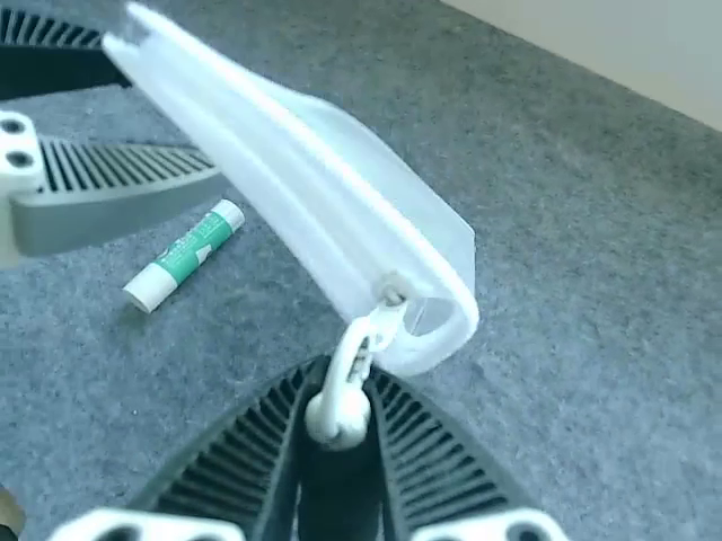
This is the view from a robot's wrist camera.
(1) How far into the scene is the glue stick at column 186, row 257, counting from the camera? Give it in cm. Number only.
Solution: 29.4
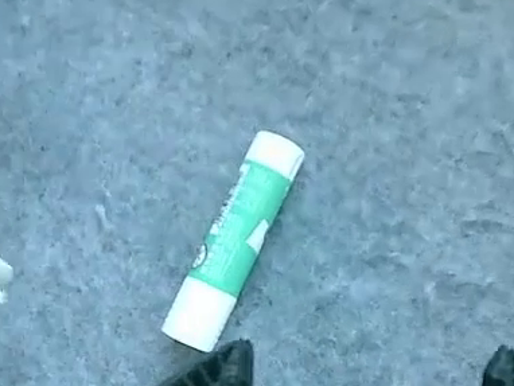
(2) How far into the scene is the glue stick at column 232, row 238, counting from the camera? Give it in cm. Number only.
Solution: 21.4
